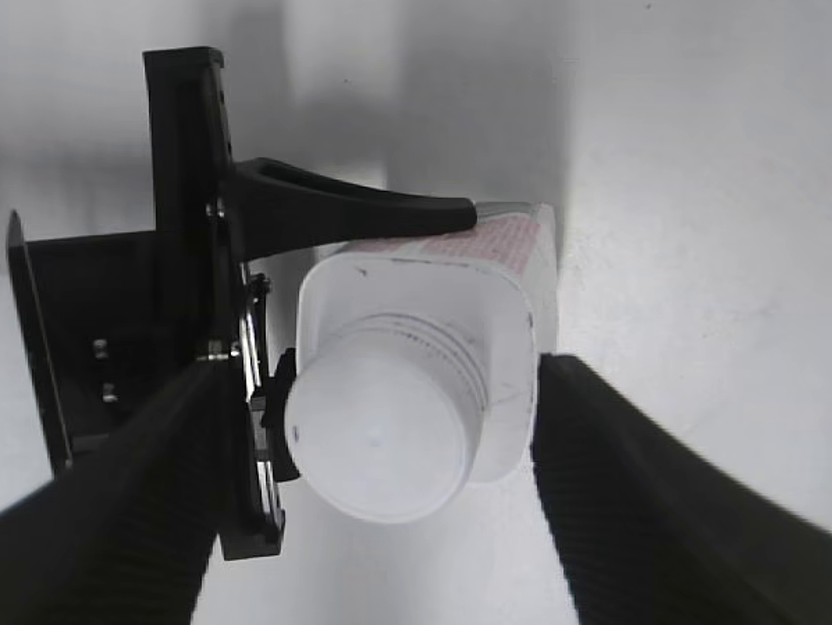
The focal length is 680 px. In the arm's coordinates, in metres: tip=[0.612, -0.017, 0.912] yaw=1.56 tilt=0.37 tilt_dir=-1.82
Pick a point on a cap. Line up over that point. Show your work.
Cap: at (380, 432)
Going straight down, the gripper lands at: (398, 386)
Error right in the picture ≈ -0.004 m
Error up in the picture ≈ -0.011 m
Picture right, in the arm's axes = (cos(yaw), sin(yaw)) = (cos(1.56), sin(1.56)) = (0.011, 1.000)
Picture up, in the arm's axes = (-sin(yaw), cos(yaw)) = (-1.000, 0.011)
Move = error right × picture right + error up × picture up = -0.004 × (0.011, 1.000) + (-0.011) × (-1.000, 0.011) = (0.011, -0.004) m
New position = tip + move = (0.612, -0.017) + (0.011, -0.004) = (0.623, -0.021) m
Distance to move = √(0.011² + (-0.004)²) = 0.012 m
Lined up before moving (within 0.02 m)? 0.012 < 0.02, so yes
